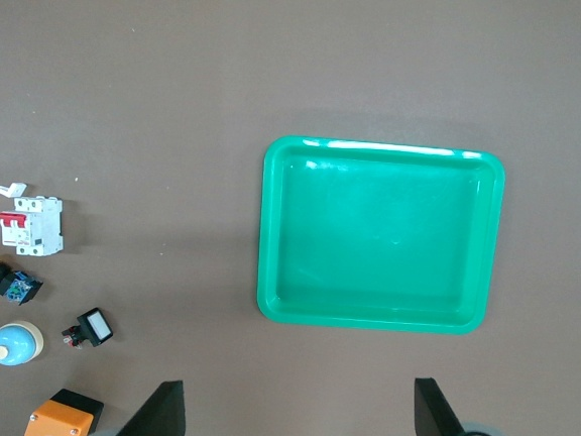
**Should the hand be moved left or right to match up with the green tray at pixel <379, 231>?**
right

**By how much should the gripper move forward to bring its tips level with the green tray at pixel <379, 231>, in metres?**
0.41 m

